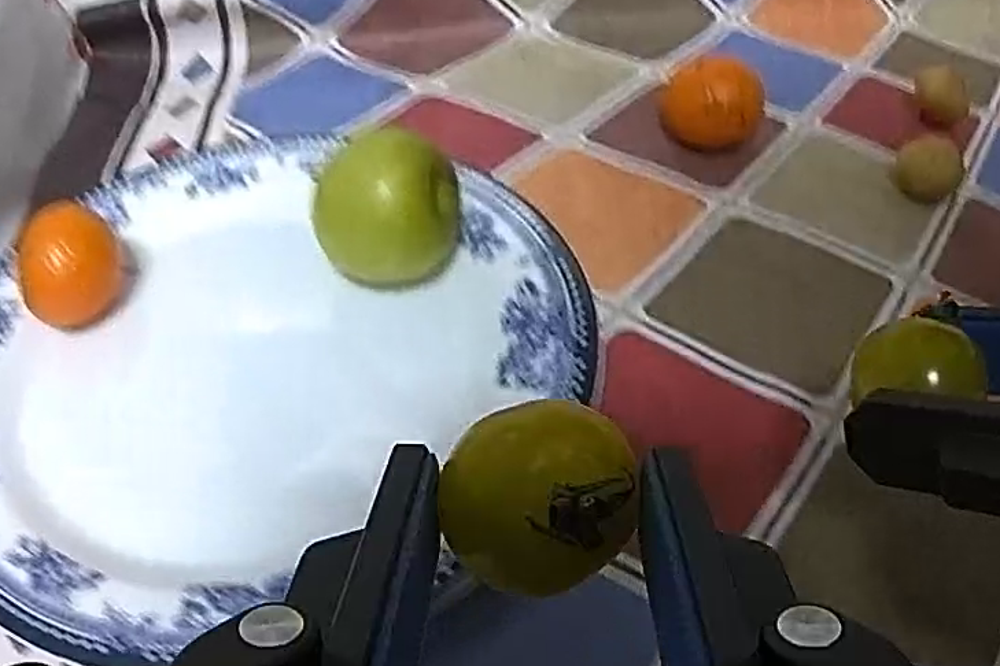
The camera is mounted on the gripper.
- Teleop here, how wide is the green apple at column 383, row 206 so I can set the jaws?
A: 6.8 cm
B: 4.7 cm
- B
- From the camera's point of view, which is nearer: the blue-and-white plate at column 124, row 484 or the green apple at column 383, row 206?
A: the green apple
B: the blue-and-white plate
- B
